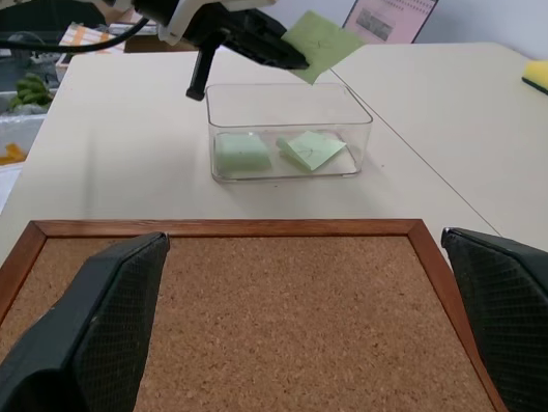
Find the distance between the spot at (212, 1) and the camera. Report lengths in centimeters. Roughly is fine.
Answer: roughly 24 cm
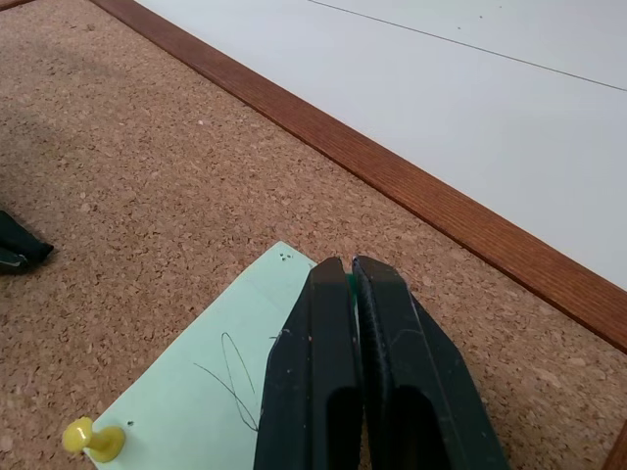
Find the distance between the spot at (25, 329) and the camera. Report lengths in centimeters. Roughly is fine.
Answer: roughly 11 cm
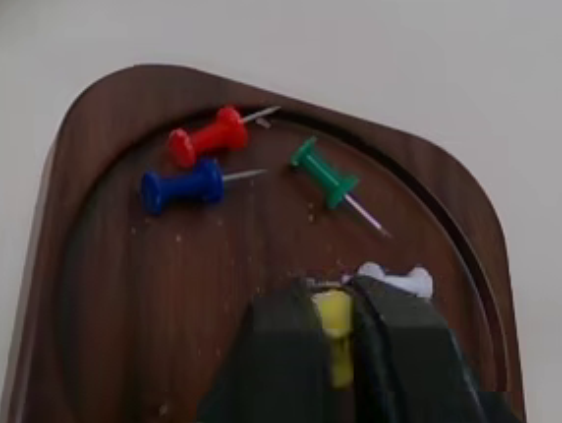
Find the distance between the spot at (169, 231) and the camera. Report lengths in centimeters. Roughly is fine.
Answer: roughly 13 cm
